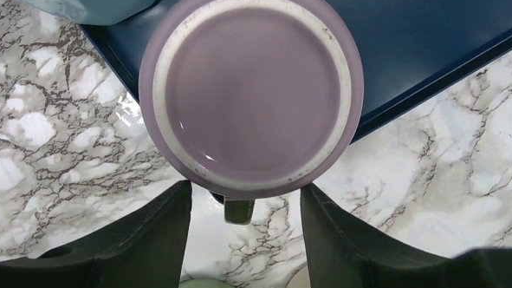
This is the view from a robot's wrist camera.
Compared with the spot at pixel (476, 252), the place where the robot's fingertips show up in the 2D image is higher.
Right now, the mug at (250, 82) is 5 centimeters from the gripper tips.
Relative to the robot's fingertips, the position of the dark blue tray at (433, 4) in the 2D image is higher.
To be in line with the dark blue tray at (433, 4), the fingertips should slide 10 centimeters right.
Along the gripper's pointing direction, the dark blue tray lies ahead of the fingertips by 10 centimeters.
